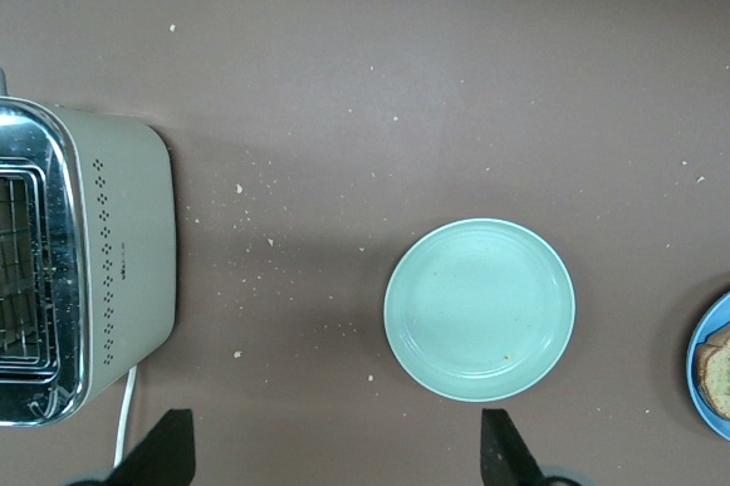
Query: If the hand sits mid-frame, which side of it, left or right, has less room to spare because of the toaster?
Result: Left
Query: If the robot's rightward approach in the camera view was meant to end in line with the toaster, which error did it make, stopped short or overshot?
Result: Overshot
